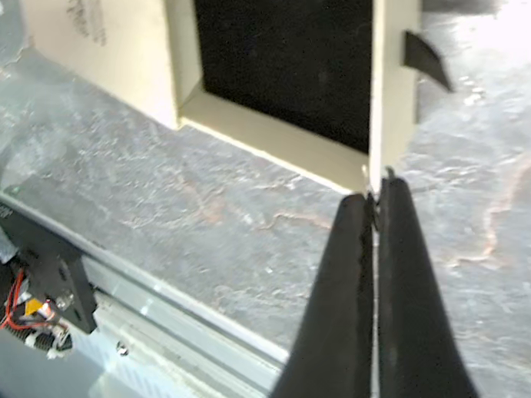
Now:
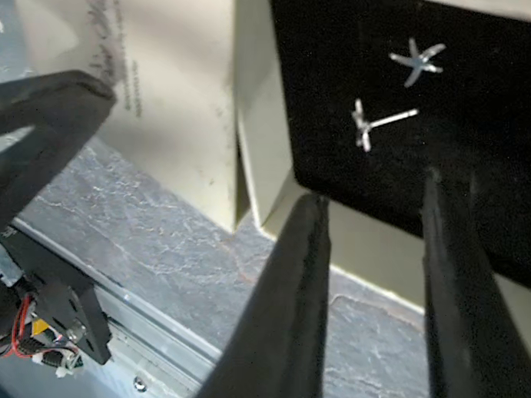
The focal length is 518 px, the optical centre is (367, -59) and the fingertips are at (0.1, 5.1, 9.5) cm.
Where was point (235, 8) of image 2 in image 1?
out of view
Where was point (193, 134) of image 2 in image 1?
[136, 47]
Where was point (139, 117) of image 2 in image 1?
[104, 45]
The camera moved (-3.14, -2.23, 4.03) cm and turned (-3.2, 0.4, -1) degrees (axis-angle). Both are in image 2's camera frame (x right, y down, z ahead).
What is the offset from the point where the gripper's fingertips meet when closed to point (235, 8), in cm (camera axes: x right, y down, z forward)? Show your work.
Match in image 1: out of view, so can't triangulate
Depth by eye ≈ 10.0 cm
Right of the camera = (x − centre x) × depth ÷ focal length = (235 − 367) × 10.0 ÷ 518 = -2.5 cm
Down from the camera = (y − centre y) × depth ÷ focal length = (8 − (-59)) × 10.0 ÷ 518 = 1.3 cm
Offset = (right, down, depth) − fingertips = (-2.5, 1.3, 10.0) − (0.1, 5.1, 9.5) = (-2.6, -3.8, 0.5) cm
If I closed now, would that point be between the fingertips? no
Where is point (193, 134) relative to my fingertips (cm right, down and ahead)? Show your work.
Match in image 1: (136, 47)
Lens distortion: small
With the camera's turn undone = (136, 47) rotated by (3.2, -0.4, 1) degrees = (132, 13)
Disparity in y = 13 − 134 = -121 px
Pixels from centre = 13 − (-59) = 72 px
Depth = (focal length × move down − pixels from centre × move ahead) ÷ disparity = (518 × (-2.23) − 72 × 4.03) ÷ (-121) = (-1155.14 − 290.16) ÷ (-121) = -1445.3 ÷ (-121) = 11.9 cm
Right of the camera ≈ -4.1 cm
Down from the camera ≈ 4.2 cm
Offset = (right, down, depth) − fingertips = (-4.1, 4.2, 11.9) − (0.1, 5.1, 9.5) = (-4.2, -0.9, 2.4) cm
If I closed now, would that point be between the fingertips? no
